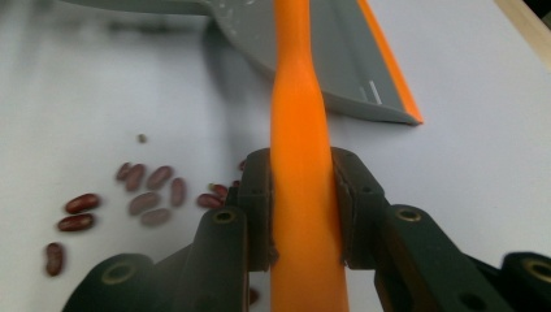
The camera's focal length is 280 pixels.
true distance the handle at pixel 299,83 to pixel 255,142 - 8.9 cm
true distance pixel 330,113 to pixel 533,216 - 14.7 cm
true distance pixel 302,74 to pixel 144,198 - 10.6 cm
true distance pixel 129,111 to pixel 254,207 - 13.6 cm
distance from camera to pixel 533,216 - 18.2 cm
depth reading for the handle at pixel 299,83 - 9.1 cm
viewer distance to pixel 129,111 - 17.3 cm
